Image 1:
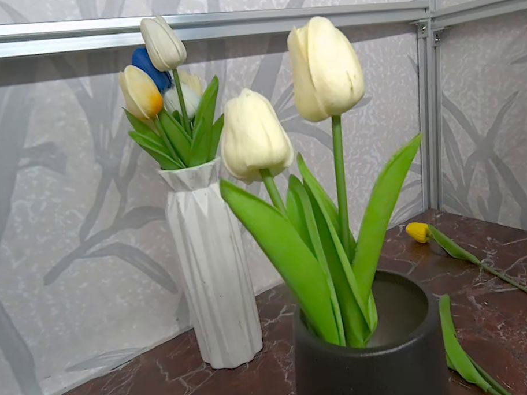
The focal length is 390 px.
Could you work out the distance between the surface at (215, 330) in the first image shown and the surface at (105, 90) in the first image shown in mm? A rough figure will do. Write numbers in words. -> Three hundred twenty-one millimetres.
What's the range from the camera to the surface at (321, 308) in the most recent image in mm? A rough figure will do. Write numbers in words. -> One hundred seventy-three millimetres.
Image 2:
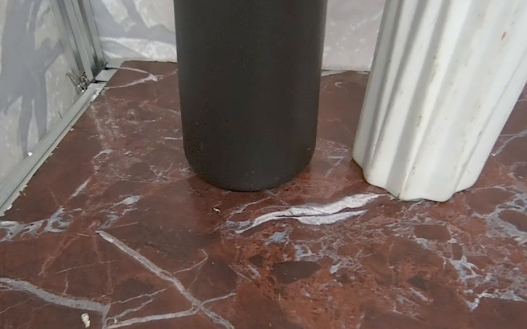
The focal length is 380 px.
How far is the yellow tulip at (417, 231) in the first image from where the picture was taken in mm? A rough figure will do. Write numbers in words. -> Six hundred ninety-two millimetres.
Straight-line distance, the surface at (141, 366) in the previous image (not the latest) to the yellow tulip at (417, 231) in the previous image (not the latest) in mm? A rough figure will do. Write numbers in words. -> Five hundred three millimetres.
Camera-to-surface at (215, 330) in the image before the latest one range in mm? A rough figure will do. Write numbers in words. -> Four hundred seventy-three millimetres.
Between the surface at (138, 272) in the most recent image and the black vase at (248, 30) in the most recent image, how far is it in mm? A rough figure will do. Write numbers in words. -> One hundred forty-one millimetres.
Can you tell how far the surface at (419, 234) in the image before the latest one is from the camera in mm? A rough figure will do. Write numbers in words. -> Six hundred eighty-five millimetres.
